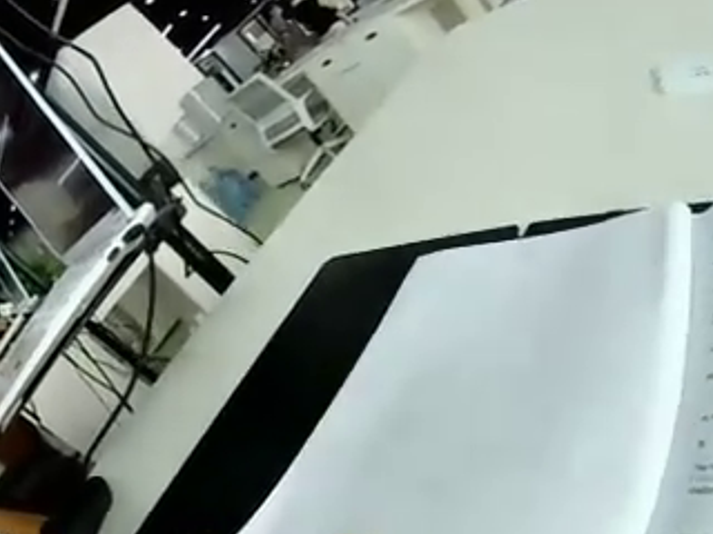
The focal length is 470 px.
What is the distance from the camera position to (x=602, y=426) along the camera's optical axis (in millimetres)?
142

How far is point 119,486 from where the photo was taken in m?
0.328

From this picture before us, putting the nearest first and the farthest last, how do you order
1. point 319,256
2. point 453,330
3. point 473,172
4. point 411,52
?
point 453,330
point 473,172
point 319,256
point 411,52

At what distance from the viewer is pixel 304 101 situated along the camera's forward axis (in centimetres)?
300.5

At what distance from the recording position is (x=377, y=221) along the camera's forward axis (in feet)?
1.328

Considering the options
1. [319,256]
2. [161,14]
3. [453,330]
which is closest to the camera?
[453,330]

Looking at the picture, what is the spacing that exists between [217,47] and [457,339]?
17.358ft

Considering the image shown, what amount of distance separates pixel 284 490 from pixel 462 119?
39.9 centimetres

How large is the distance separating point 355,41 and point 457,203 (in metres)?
2.407

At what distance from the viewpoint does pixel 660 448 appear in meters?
0.120

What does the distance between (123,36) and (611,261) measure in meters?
4.854

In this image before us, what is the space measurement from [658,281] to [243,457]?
24.3 centimetres

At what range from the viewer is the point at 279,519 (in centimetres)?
20.2

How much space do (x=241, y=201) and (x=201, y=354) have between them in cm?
343.4

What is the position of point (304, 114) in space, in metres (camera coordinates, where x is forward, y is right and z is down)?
(2.964, -0.308, -1.006)

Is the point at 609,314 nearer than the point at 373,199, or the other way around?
the point at 609,314

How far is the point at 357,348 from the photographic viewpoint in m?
0.281

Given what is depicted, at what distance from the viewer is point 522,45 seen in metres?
0.551

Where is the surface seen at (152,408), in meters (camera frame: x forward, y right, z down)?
(0.403, -0.193, 0.133)

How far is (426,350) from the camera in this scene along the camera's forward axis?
0.788ft

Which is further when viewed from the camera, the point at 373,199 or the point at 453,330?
the point at 373,199

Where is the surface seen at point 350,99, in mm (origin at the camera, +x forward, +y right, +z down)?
(2717, -2, -1014)

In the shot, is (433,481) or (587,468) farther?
(433,481)
